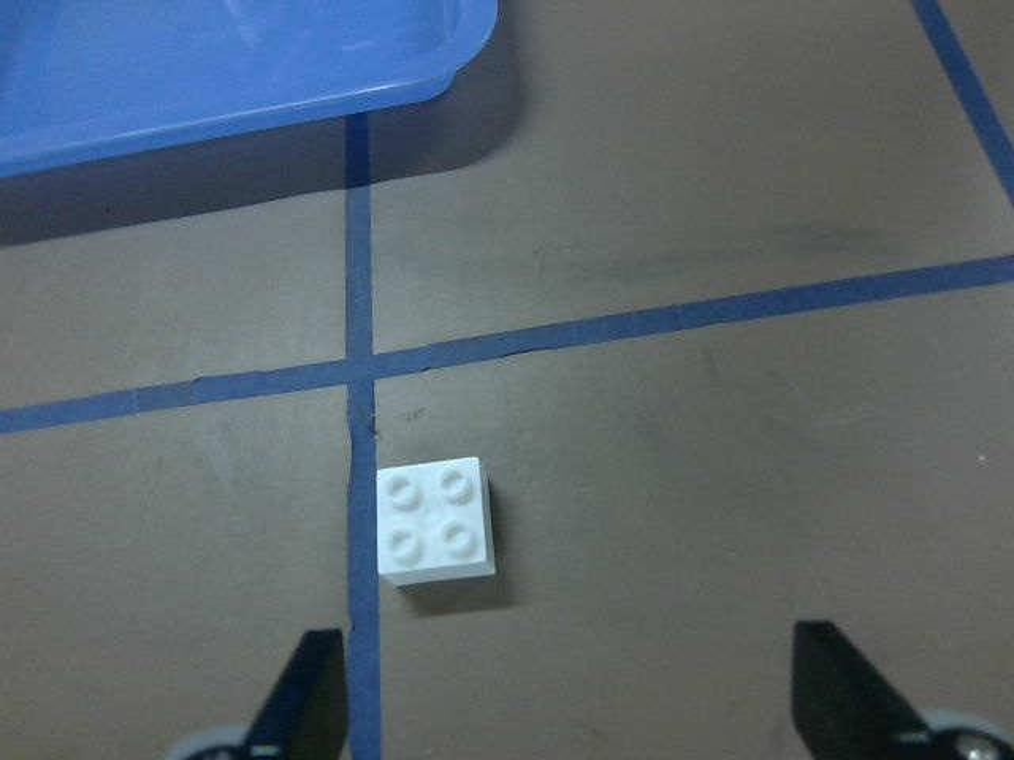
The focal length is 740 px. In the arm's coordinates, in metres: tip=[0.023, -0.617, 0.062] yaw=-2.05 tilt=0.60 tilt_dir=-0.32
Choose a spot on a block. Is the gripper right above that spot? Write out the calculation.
Block: pixel (434, 537)
Going straight down, the gripper lands at: (576, 673)
Offset right in the picture ≈ -0.038 m
Offset up in the picture ≈ 0.037 m
Picture right, in the arm's axes = (cos(yaw), sin(yaw)) = (cos(-2.05), sin(-2.05)) = (-0.461, -0.887)
Picture up, in the arm's axes = (-sin(yaw), cos(yaw)) = (0.887, -0.461)
Move = offset right · picture right + offset up · picture up = -0.038 · (-0.461, -0.887) + 0.037 · (0.887, -0.461) = (0.050, 0.017) m
Target = tip + move = (0.023, -0.617) + (0.050, 0.017) = (0.073, -0.600) m
Length of the move = √(0.050² + 0.017²) = 0.053 m
Lined up (within 0.02 m)? 0.053 ≥ 0.02, so no
